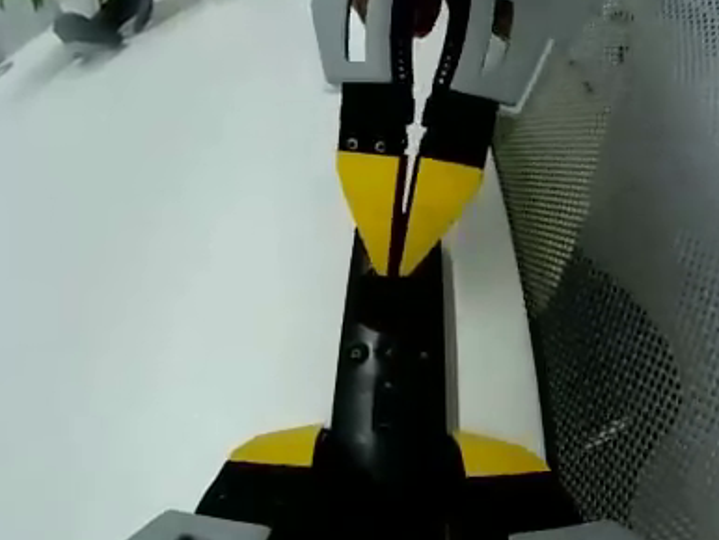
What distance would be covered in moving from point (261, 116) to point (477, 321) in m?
0.21

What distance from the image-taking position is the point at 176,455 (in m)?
0.13

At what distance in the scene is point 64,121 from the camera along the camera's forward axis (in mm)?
303

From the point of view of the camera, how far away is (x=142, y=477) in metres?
0.12

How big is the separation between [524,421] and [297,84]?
0.917 feet

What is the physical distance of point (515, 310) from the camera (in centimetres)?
15.9

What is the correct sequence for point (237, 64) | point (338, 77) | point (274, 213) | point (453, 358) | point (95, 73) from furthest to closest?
1. point (95, 73)
2. point (237, 64)
3. point (274, 213)
4. point (453, 358)
5. point (338, 77)

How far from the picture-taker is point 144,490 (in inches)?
4.80

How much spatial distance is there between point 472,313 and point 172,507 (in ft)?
0.48

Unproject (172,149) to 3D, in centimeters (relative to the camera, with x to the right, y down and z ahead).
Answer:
(-13.4, -8.1, 24.7)

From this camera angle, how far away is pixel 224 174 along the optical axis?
22.6 centimetres

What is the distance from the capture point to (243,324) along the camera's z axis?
165mm

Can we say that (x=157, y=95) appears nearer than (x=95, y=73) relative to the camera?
Yes

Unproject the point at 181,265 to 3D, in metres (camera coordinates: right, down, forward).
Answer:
(-0.091, -0.001, 0.187)

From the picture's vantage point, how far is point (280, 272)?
181 mm

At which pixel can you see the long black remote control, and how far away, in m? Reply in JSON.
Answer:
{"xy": [388, 399], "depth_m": 0.124}

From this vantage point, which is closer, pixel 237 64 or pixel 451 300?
pixel 451 300

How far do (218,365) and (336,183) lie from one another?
0.12 meters
